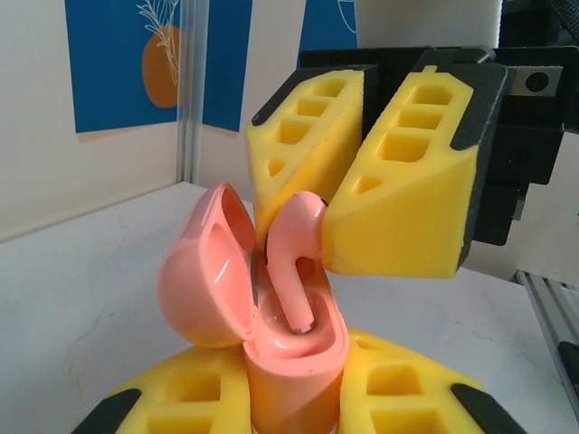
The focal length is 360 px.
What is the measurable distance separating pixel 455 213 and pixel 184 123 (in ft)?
2.646

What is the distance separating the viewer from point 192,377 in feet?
0.228

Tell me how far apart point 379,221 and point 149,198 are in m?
0.689

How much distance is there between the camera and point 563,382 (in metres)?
0.399

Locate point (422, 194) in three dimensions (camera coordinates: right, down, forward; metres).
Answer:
(0.028, -0.004, 0.075)

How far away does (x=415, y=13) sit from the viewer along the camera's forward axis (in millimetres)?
132

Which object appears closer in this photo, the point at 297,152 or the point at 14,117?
the point at 297,152

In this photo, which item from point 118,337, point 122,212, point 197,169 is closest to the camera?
point 118,337

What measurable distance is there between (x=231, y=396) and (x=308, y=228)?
0.035 m

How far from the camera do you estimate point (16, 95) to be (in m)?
0.482

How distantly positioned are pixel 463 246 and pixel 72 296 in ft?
1.446

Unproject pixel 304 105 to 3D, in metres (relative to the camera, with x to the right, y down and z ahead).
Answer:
(0.004, -0.034, 0.109)

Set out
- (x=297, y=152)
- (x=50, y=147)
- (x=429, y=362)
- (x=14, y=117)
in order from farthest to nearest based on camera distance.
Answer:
(x=50, y=147) > (x=14, y=117) > (x=297, y=152) > (x=429, y=362)

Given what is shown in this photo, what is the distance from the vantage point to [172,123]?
78.6cm

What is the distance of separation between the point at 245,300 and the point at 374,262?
0.098ft

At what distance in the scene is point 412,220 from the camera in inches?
3.03

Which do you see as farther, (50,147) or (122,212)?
(122,212)

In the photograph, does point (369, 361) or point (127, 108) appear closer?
point (369, 361)

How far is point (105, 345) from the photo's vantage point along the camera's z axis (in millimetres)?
348

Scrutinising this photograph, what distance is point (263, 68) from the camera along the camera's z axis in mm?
728

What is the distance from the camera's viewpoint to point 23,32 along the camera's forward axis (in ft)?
1.540

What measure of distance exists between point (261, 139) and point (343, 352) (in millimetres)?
59

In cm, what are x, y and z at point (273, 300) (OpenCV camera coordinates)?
(-0.4, 2.0, 8.4)
